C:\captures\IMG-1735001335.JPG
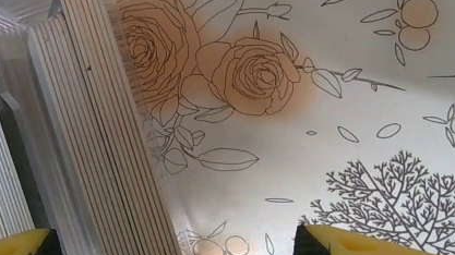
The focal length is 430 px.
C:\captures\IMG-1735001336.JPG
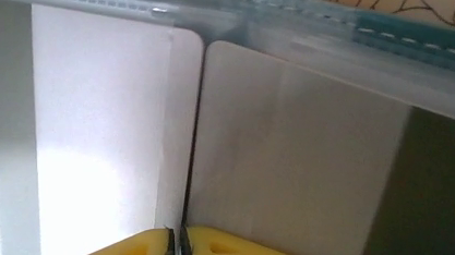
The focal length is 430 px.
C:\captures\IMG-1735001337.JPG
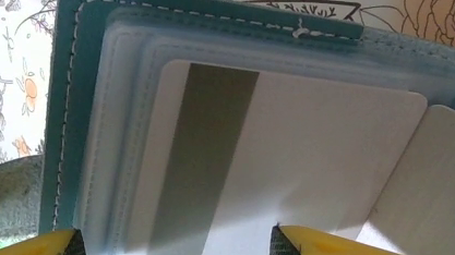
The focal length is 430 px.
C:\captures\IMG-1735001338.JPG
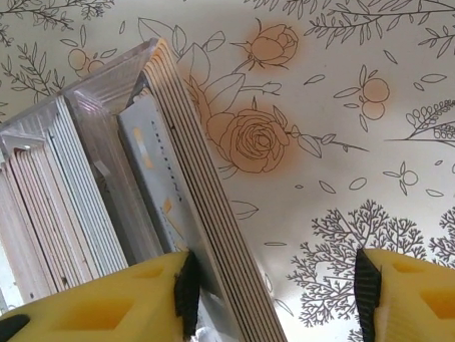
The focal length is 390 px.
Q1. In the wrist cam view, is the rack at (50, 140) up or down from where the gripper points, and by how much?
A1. 2.2 centimeters up

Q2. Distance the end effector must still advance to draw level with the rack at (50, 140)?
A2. around 2.5 centimeters

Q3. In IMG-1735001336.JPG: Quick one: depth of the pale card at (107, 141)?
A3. around 9.1 centimeters

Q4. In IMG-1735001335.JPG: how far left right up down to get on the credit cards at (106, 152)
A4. 1.7 centimeters to the left, 1.5 centimeters up

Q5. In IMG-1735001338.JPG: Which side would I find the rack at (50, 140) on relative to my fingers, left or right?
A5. left

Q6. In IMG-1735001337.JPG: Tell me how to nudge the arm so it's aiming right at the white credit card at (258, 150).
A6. 1.6 centimeters to the right, 2.3 centimeters up

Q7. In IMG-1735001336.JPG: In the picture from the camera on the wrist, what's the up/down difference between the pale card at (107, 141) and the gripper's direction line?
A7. 2.2 centimeters up

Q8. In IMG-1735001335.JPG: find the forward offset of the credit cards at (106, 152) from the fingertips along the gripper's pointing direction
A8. around 1.5 centimeters

